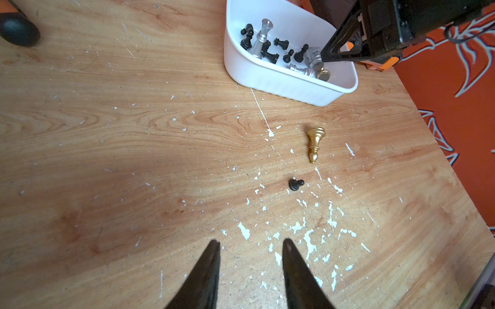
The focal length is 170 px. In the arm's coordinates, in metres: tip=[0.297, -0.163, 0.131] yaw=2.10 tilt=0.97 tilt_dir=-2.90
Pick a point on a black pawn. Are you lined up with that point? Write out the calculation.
Black pawn: at (296, 183)
Spot straight below the gripper: (210, 241)
Gap right in the image: about 0.114 m
Gap up in the image: about 0.069 m
Image right, in the arm's axes = (cos(yaw), sin(yaw)) = (cos(2.10), sin(2.10)) = (-0.505, 0.863)
Image up, in the arm's axes = (-sin(yaw), cos(yaw)) = (-0.863, -0.505)
Move = gap right * image right + gap up * image up = 0.114 * (-0.505, 0.863) + 0.069 * (-0.863, -0.505) = (-0.117, 0.064) m
Target = tip + move = (0.297, -0.163) + (-0.117, 0.064) = (0.180, -0.099) m
Length of the move = sqrt((-0.117)^2 + 0.064^2) = 0.133 m
Lined up (within 0.02 m)? 0.133 >= 0.02, so no
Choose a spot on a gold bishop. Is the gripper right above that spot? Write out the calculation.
Gold bishop: at (314, 142)
Spot straight below the gripper: (210, 241)
Gap right in the image: about 0.154 m
Gap up in the image: about 0.137 m
Image right, in the arm's axes = (cos(yaw), sin(yaw)) = (cos(2.10), sin(2.10)) = (-0.505, 0.863)
Image up, in the arm's axes = (-sin(yaw), cos(yaw)) = (-0.863, -0.505)
Move = gap right * image right + gap up * image up = 0.154 * (-0.505, 0.863) + 0.137 * (-0.863, -0.505) = (-0.196, 0.064) m
Target = tip + move = (0.297, -0.163) + (-0.196, 0.064) = (0.101, -0.099) m
Length of the move = sqrt((-0.196)^2 + 0.064^2) = 0.206 m
Lined up (within 0.02 m)? 0.206 >= 0.02, so no
